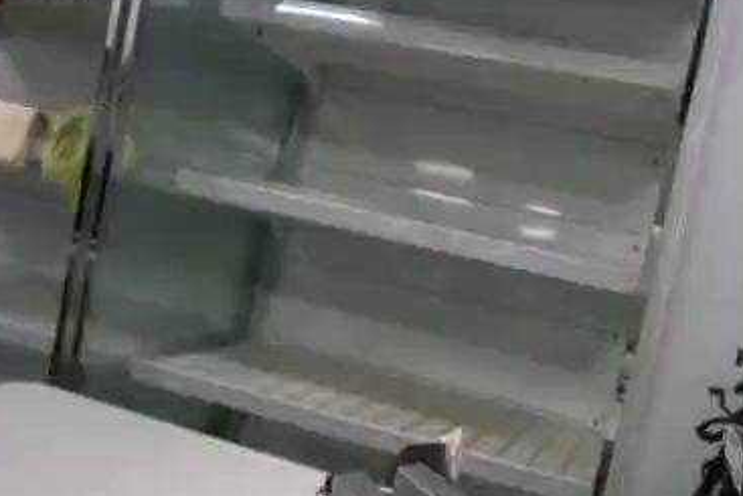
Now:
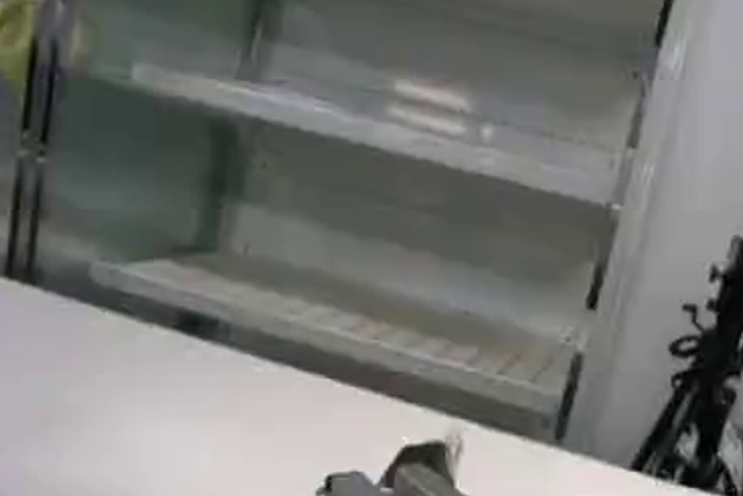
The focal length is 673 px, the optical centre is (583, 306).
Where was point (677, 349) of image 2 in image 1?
[704, 432]
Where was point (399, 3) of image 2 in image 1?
[427, 102]
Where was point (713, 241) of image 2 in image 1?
[739, 326]
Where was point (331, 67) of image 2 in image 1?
[361, 164]
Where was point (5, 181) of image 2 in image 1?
[55, 281]
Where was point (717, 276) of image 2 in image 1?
out of view
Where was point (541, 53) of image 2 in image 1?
[563, 145]
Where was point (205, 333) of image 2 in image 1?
[235, 423]
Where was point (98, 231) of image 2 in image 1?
[137, 328]
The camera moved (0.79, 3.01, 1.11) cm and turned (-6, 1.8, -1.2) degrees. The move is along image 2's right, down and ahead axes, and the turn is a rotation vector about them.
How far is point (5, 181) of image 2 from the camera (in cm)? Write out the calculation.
In image 1: (55, 281)
Lens distortion: too large to triangulate
Depth ≈ 162.3 cm
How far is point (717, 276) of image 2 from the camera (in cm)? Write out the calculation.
In image 1: out of view, so can't triangulate
Depth ≈ 126.8 cm
